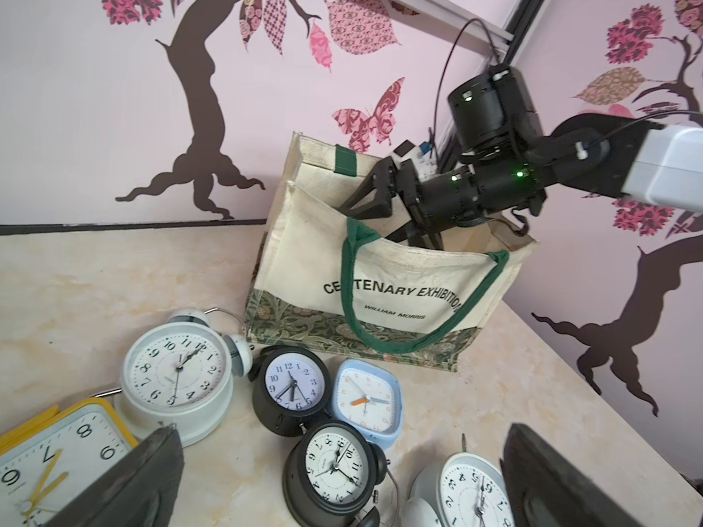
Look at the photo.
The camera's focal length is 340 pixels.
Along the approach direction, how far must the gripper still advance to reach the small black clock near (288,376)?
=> 0.237 metres
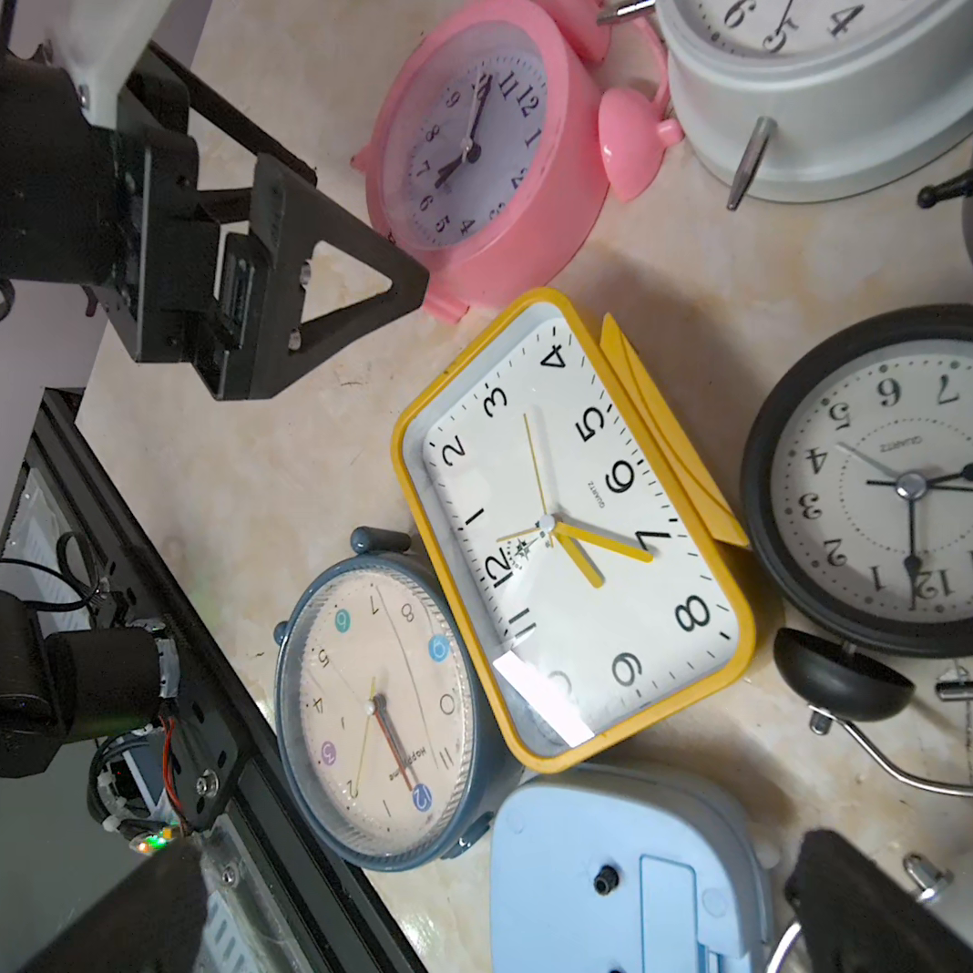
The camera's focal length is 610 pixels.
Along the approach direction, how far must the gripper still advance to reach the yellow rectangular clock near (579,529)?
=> 0.135 metres
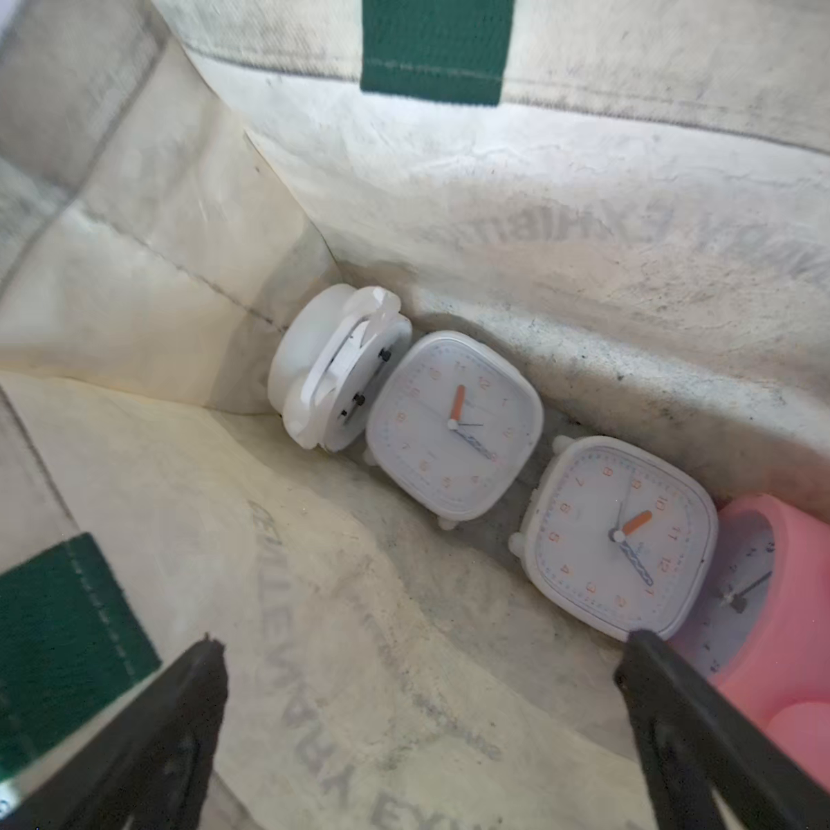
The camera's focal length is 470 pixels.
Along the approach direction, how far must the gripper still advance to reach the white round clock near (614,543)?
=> 0.132 metres
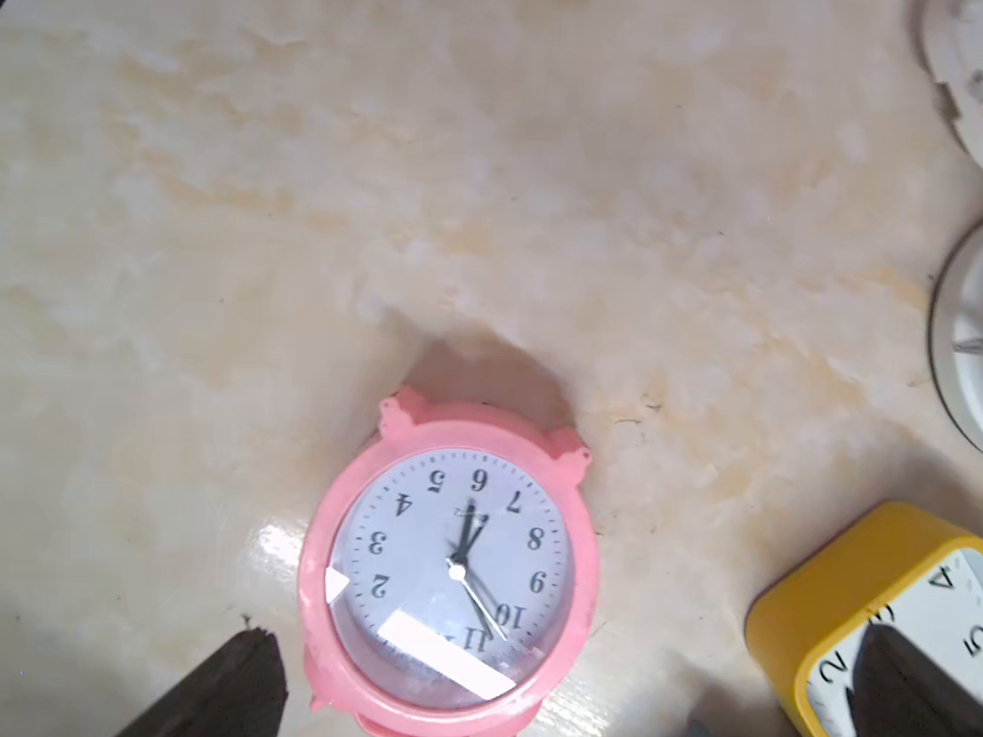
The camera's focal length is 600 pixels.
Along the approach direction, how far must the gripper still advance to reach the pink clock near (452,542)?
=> 0.096 metres
